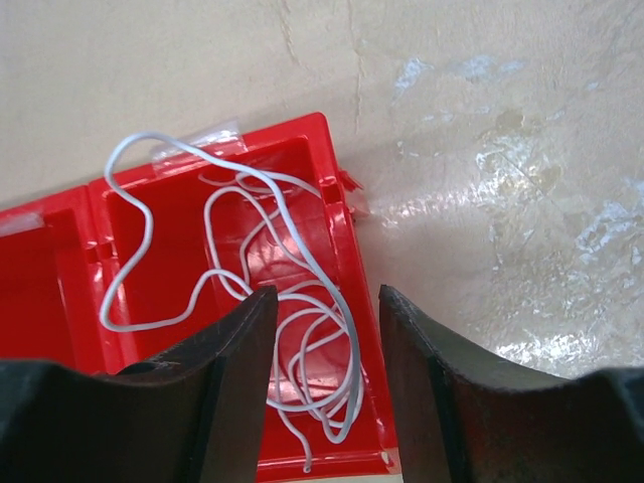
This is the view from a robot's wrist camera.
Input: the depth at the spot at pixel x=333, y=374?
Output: Close to 233 millimeters.
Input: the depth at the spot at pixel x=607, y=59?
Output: Close to 207 millimeters.
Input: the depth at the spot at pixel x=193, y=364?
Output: Close to 75 millimeters.
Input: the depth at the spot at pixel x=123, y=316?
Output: Close to 185 millimeters.
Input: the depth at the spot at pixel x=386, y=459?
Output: Close to 185 millimeters.
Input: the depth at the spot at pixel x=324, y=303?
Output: Close to 234 millimeters.
